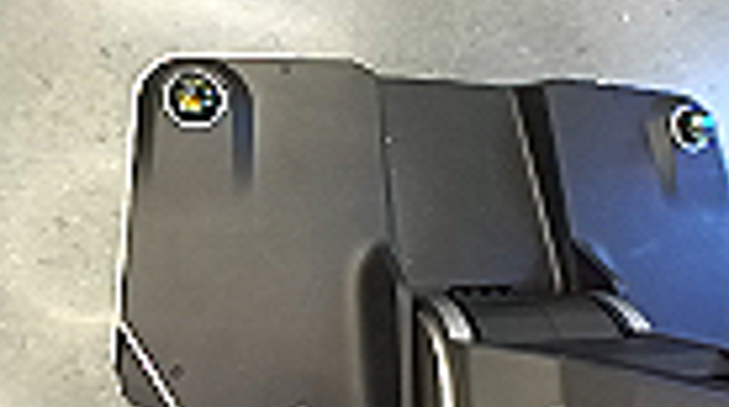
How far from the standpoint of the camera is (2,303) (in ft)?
2.163

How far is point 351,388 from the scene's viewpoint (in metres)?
0.387

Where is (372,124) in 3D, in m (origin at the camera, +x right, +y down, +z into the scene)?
(0.008, -0.077, 0.470)

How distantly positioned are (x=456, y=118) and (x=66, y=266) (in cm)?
57.3

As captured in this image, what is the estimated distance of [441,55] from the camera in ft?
2.783

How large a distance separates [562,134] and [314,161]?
274 mm

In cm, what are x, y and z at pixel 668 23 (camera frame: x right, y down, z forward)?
(62.0, -36.7, 98.3)

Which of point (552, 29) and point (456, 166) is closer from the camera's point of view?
point (456, 166)

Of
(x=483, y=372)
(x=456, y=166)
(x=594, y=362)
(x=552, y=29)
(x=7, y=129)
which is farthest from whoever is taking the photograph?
(x=552, y=29)

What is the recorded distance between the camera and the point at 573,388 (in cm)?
25.5

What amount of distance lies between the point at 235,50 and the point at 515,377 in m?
0.659

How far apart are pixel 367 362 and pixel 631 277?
297 mm

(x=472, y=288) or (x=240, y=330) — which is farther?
(x=472, y=288)

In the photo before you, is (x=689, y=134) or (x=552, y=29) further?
(x=552, y=29)

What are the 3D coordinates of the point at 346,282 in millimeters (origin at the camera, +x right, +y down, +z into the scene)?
(-16, 69, 416)

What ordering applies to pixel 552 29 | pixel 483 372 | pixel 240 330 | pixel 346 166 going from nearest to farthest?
pixel 483 372 < pixel 240 330 < pixel 346 166 < pixel 552 29

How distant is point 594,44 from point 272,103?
0.743 metres

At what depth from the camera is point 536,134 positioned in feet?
1.765

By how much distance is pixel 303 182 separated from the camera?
0.439 metres

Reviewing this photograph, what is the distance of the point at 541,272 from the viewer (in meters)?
0.497

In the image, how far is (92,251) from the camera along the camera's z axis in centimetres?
68.7

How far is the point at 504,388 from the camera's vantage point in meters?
0.302

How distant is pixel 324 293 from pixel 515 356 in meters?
0.172
